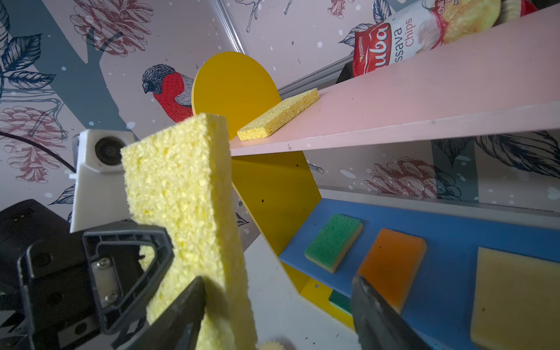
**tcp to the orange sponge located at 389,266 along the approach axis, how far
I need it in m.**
About 0.15 m

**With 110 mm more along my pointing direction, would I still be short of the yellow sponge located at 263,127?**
Yes

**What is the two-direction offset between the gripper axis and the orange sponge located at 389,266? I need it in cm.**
Right: 17 cm, down: 17 cm

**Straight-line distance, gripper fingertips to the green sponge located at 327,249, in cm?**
About 32 cm

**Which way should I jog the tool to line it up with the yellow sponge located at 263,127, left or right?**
Left

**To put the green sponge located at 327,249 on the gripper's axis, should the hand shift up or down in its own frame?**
Down

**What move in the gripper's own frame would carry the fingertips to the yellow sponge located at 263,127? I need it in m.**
Left: 0.02 m, up: 0.02 m, forward: 0.19 m

